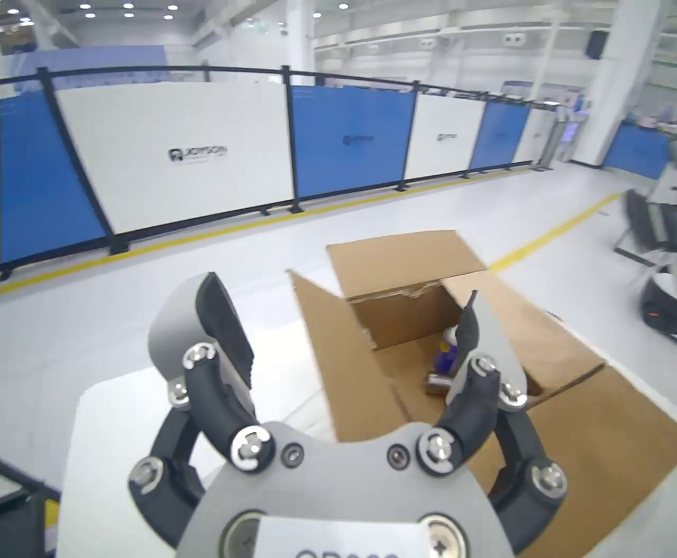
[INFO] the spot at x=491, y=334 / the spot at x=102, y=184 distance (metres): 2.35
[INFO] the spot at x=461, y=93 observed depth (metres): 2.93
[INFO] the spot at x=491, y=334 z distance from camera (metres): 0.10
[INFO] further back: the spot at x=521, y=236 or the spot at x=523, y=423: spot at x=521, y=236
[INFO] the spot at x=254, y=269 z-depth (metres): 1.74
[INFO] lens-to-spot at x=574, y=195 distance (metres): 3.36
